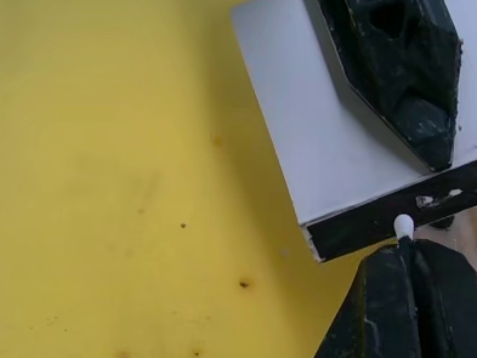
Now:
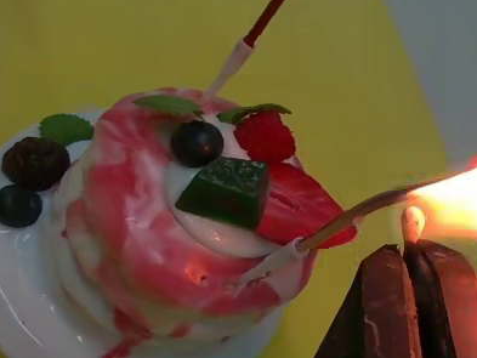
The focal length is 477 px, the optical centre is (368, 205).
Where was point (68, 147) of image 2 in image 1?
hidden
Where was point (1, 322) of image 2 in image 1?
hidden
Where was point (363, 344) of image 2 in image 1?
on the gripper
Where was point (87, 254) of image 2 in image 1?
out of view
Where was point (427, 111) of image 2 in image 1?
out of view
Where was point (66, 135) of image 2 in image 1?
hidden
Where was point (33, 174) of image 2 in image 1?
hidden
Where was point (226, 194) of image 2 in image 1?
out of view
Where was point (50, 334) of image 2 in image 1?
out of view
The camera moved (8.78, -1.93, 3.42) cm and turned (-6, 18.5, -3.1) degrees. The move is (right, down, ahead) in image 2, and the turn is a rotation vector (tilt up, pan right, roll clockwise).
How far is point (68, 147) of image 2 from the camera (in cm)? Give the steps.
In image 1: hidden, so can't triangulate
Depth by eye ~ 18.3 cm
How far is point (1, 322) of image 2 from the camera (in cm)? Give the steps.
In image 1: hidden, so can't triangulate
Depth by eye ~ 14.9 cm
